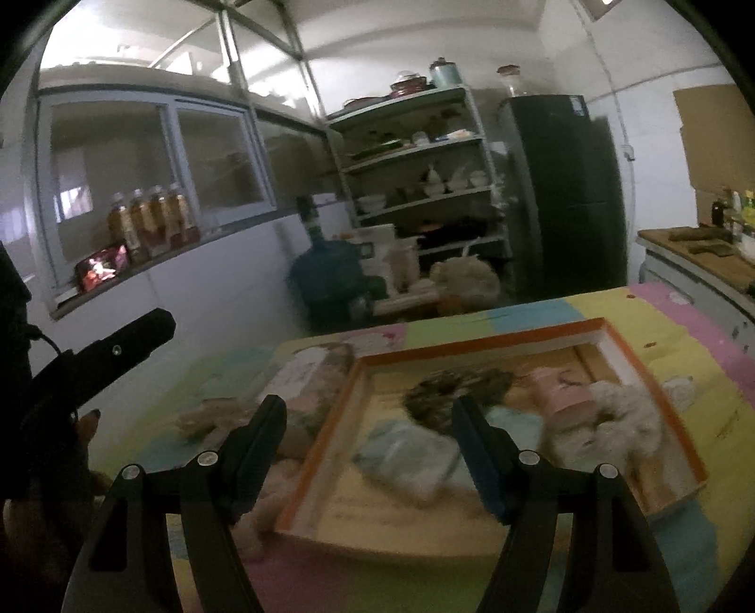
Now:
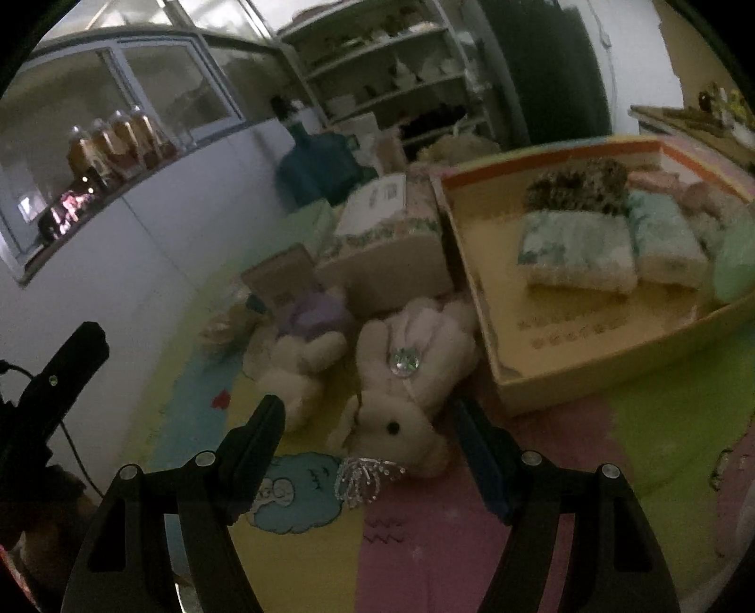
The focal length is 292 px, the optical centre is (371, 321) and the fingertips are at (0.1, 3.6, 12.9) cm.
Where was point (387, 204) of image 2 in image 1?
[293, 386]
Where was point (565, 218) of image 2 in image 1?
[405, 431]
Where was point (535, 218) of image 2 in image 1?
[385, 426]
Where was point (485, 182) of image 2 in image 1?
[398, 363]
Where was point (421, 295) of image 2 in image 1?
[289, 458]
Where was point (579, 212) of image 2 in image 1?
[421, 428]
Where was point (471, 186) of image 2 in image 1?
[387, 366]
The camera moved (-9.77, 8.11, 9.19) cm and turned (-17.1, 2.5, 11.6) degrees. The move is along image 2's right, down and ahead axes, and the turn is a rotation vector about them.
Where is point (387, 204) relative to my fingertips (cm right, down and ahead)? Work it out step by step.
Match in image 1: (293, 386)
Lens distortion: too large to triangulate
Depth ≈ 19.9 cm
Right of the camera ≈ 1.2 cm
Down from the camera ≈ -8.5 cm
From the fingertips = (right, down, depth) - fingertips = (1.2, -8.5, 19.9) - (0.1, 3.6, 12.9) = (1.1, -12.1, 7.0) cm
Between the fingers? no
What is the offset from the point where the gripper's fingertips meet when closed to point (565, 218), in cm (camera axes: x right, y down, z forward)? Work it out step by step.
Match in image 1: (405, 431)
Lens distortion: too large to triangulate
Depth ≈ 14.8 cm
Right of the camera ≈ 12.4 cm
Down from the camera ≈ -6.7 cm
From the fingertips = (right, down, depth) - fingertips = (12.4, -6.7, 14.8) - (0.1, 3.6, 12.9) = (12.3, -10.3, 1.9) cm
Between the fingers? no
